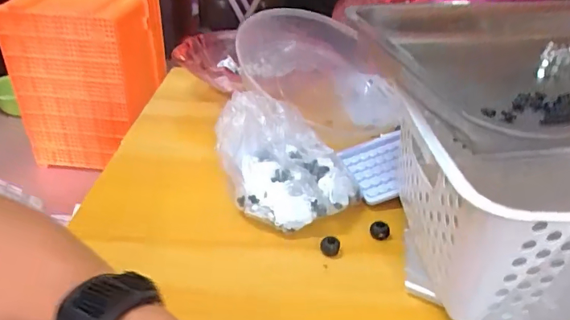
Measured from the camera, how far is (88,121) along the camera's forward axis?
4.545 feet

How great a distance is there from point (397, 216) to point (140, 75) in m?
1.031

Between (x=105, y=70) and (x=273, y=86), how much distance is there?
0.850m

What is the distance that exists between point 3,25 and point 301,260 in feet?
3.867

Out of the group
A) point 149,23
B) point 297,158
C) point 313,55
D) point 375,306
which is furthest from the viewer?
point 149,23

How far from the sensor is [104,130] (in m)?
1.395

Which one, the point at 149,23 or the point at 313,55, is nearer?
the point at 313,55

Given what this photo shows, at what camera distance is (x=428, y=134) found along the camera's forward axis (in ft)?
1.014

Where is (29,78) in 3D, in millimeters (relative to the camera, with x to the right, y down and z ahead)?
(-725, -231, 1299)

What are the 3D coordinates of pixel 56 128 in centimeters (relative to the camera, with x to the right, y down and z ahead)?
(-70.2, -9.8, 141.0)

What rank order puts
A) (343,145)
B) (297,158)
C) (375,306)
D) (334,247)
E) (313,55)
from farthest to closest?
(313,55), (343,145), (297,158), (334,247), (375,306)

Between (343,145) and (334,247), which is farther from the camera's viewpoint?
(343,145)

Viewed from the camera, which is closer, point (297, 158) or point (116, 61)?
point (297, 158)

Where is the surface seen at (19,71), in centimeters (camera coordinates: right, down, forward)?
(-75.2, -25.2, 129.9)

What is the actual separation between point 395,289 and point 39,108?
1.330m

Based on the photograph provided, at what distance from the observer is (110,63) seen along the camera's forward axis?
1.281 m

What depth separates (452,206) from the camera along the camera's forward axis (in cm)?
29.3

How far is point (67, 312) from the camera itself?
8.10 inches

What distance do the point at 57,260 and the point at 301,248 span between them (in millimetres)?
213

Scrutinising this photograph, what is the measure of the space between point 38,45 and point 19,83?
162 mm

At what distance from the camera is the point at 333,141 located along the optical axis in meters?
0.531

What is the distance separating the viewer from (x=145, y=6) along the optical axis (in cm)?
134.0

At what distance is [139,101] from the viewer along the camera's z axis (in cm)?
132.6
